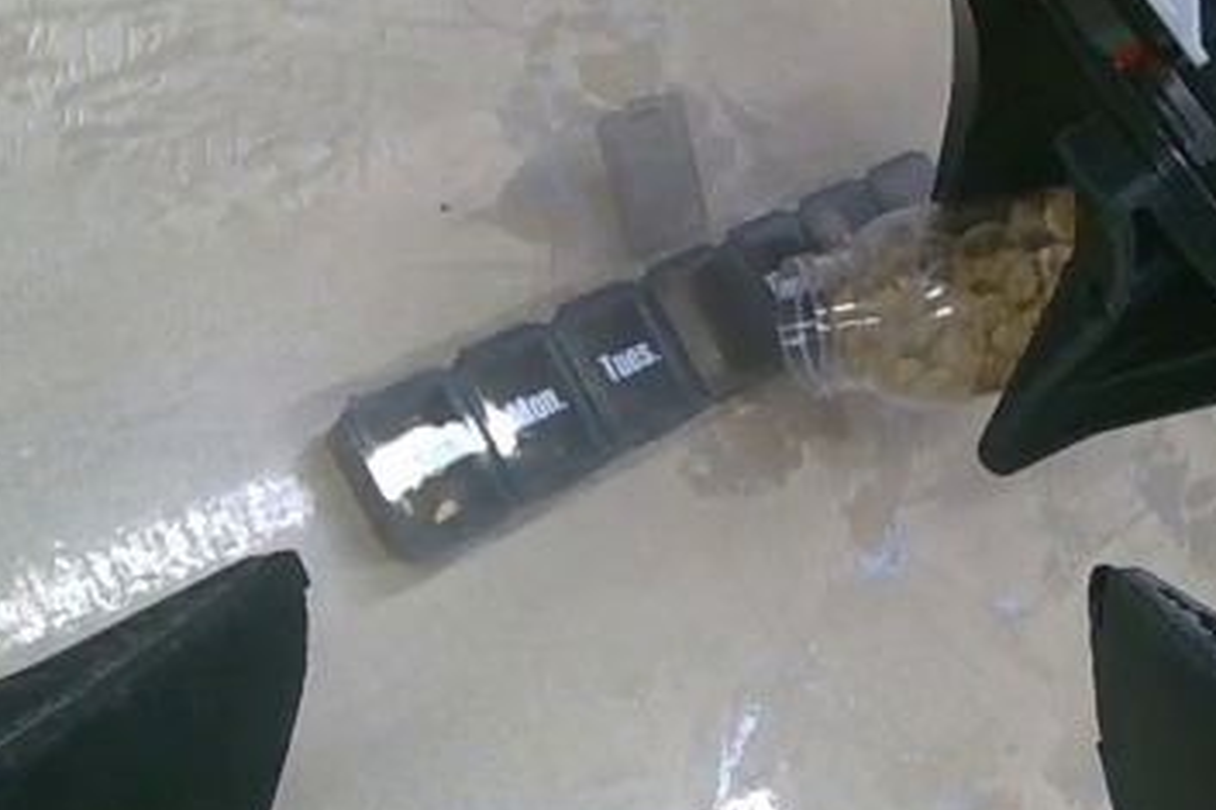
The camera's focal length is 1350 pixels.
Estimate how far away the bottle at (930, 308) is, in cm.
33.8
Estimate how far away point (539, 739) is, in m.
0.314
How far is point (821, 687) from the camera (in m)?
0.357
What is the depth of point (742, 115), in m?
0.404
